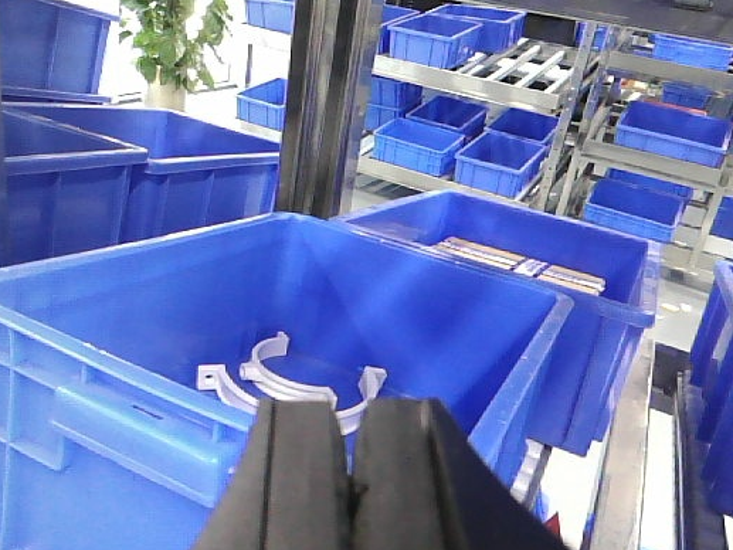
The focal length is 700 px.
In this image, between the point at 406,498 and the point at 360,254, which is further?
the point at 360,254

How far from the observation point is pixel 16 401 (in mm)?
391

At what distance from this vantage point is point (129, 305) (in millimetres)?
544

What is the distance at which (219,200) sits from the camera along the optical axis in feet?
3.302

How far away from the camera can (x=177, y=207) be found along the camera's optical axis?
92.6cm

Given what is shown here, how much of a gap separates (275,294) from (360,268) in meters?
0.101

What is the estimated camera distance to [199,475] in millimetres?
330

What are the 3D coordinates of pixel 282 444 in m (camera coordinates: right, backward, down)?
(-0.012, -0.098, 0.024)

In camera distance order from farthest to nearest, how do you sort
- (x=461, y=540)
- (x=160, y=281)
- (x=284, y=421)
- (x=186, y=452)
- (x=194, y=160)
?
1. (x=194, y=160)
2. (x=160, y=281)
3. (x=186, y=452)
4. (x=284, y=421)
5. (x=461, y=540)

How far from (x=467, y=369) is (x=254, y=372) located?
213 mm

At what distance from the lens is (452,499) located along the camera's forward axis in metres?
0.086

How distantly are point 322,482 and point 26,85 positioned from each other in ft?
4.290

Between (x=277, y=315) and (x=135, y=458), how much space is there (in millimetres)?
431

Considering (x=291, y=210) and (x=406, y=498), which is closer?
(x=406, y=498)

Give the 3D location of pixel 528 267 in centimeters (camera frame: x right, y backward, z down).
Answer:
(24.5, -106.5, -1.2)

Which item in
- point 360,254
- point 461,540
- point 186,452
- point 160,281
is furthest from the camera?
point 360,254

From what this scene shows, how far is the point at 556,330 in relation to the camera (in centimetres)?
56.2

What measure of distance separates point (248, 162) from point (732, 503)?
0.739 metres

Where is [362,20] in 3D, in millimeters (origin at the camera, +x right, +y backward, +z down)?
(-7, -1009, -371)

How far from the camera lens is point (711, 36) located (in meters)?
0.915

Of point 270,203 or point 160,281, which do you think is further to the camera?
point 270,203

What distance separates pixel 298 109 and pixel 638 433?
0.639 m

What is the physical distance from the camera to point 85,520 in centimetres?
39.4
